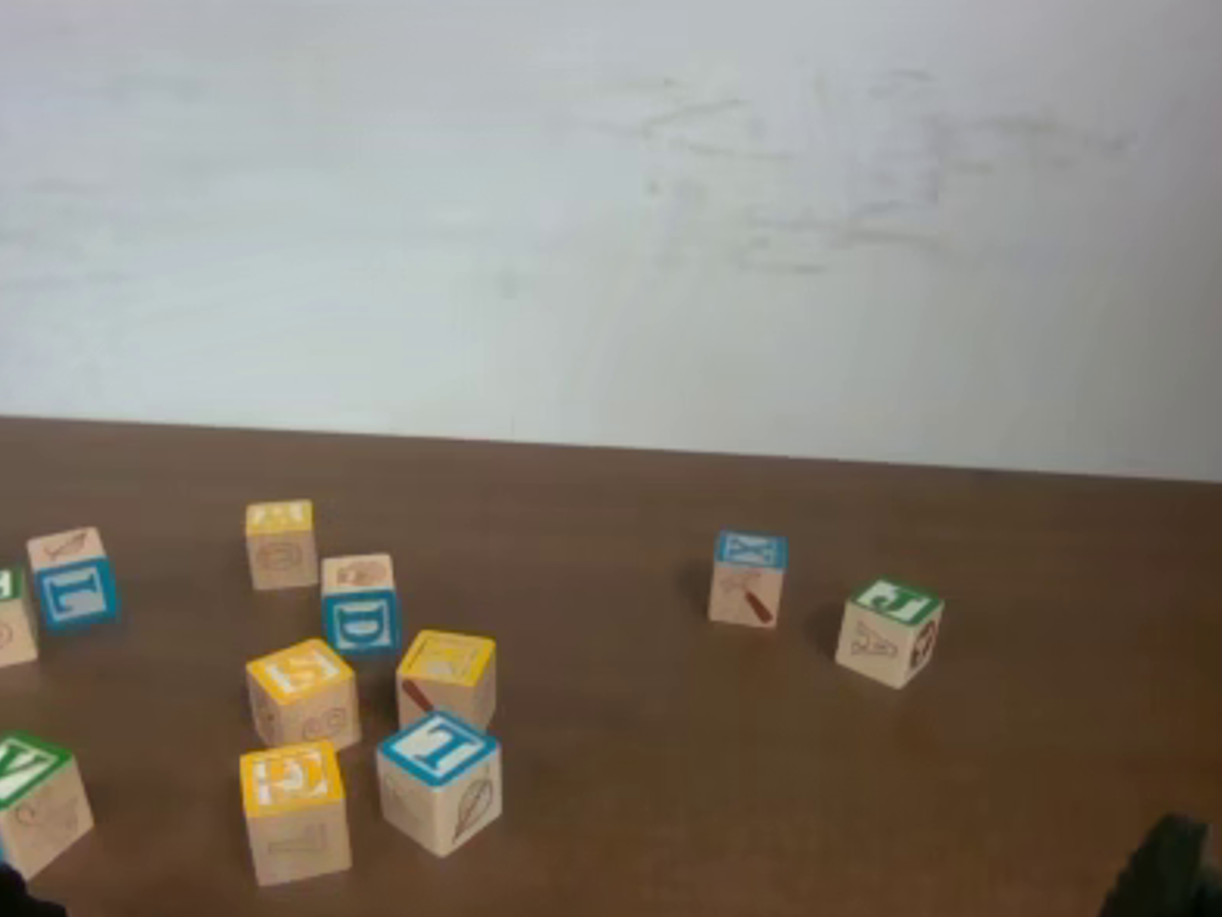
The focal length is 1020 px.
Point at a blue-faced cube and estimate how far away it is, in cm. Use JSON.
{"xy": [363, 603], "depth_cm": 42.1}
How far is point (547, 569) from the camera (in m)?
0.498
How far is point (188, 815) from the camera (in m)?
0.348
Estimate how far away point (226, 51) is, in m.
0.542
